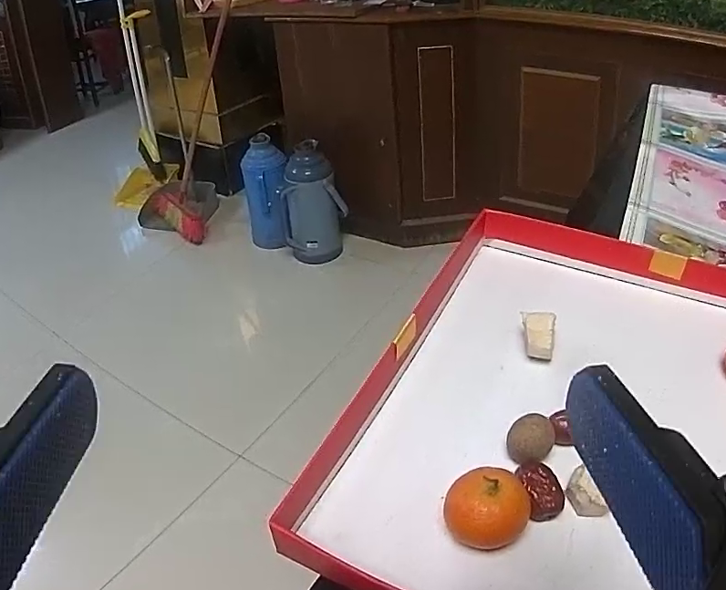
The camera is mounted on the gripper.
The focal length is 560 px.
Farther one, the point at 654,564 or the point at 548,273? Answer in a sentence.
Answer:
That's the point at 548,273.
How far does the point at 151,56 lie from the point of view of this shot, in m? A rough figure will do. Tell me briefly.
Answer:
About 2.0 meters from the camera.
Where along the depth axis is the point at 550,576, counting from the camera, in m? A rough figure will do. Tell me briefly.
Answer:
0.2 meters, roughly.
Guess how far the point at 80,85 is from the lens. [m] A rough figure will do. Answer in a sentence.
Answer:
It's roughly 3.4 meters from the lens.
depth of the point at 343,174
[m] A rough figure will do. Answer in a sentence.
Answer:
The depth is 1.7 meters.
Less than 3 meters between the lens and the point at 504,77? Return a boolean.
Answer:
True
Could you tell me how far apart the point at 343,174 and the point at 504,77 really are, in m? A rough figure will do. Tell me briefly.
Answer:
approx 0.6 meters
